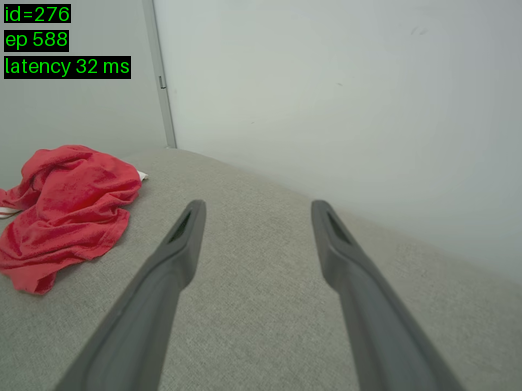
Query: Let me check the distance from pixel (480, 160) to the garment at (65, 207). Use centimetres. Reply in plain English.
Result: Pixel (480, 160) and the garment at (65, 207) are 58.8 cm apart.
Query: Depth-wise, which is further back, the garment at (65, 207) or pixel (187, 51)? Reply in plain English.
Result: When the garment at (65, 207) and pixel (187, 51) are compared by camera distance, the farther is pixel (187, 51).
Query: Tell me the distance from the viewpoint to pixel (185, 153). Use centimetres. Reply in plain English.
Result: The distance between the lens and pixel (185, 153) is 62.2 cm.
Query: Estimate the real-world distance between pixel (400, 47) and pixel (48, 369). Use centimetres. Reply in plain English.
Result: The straight-line distance between pixel (400, 47) and pixel (48, 369) is 58.2 cm.
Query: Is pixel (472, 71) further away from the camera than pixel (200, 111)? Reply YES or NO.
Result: NO
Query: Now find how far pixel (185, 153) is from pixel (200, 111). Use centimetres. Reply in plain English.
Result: A string stretched from pixel (200, 111) to pixel (185, 153) would measure 19.8 cm.
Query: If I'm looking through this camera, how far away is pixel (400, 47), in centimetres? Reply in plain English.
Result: The distance from the camera to pixel (400, 47) is 41.4 cm.
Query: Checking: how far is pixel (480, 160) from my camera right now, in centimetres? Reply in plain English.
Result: From the viewpoint of this photo, pixel (480, 160) is 40.6 cm away.
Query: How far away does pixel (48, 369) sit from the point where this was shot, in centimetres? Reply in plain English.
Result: In this image, the depth of pixel (48, 369) is roughly 20.5 cm.
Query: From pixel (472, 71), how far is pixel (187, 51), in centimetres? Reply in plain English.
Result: The estimated distance from pixel (187, 51) to pixel (472, 71) is 62.8 cm.
